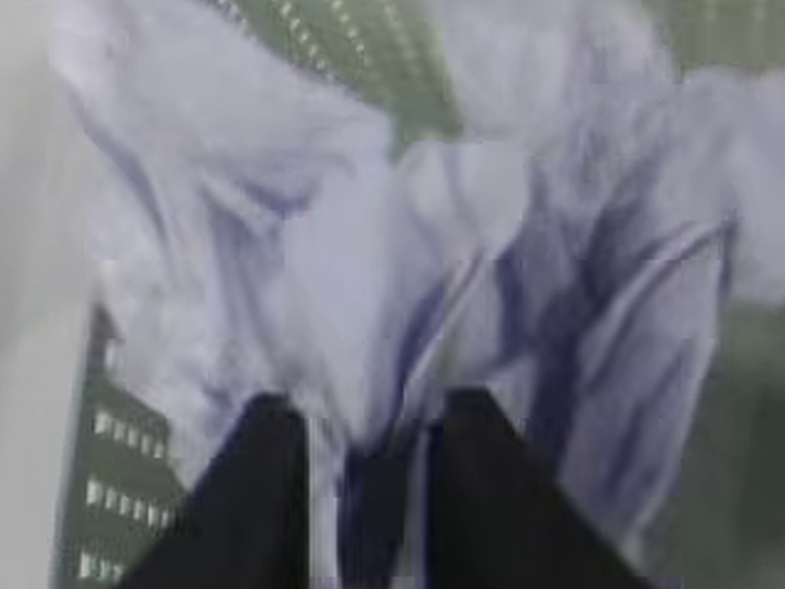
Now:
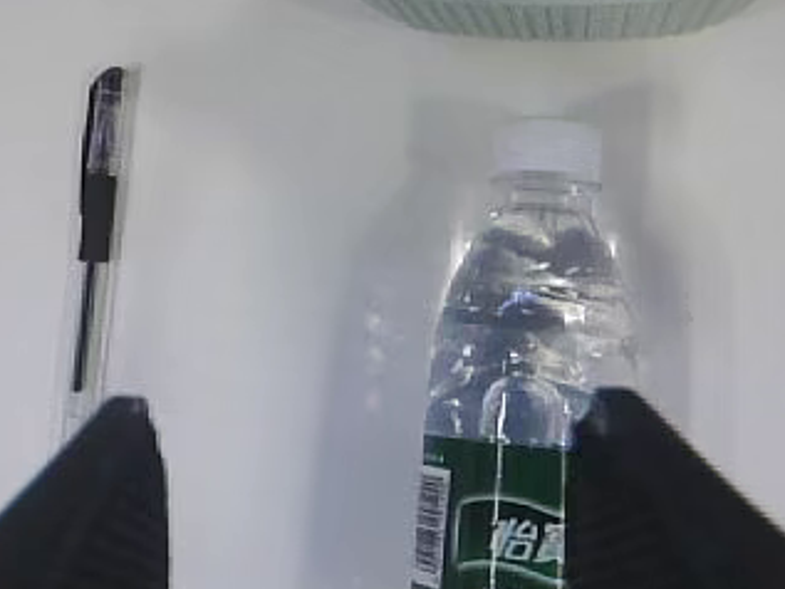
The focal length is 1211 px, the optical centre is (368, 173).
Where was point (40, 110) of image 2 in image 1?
out of view
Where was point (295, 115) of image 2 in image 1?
out of view
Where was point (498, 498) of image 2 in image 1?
out of view
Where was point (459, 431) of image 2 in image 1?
out of view
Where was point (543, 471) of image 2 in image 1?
out of view
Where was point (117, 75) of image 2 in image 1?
out of view
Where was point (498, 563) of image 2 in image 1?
out of view
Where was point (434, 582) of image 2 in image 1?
out of view
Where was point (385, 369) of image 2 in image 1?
out of view
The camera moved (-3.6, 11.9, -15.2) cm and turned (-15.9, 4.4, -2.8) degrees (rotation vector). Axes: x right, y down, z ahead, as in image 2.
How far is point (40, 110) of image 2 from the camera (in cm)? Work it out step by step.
Match in image 1: out of view, so can't triangulate
Depth ≈ 43.1 cm
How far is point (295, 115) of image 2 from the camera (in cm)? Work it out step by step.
Match in image 1: out of view, so can't triangulate
Depth ≈ 41.3 cm
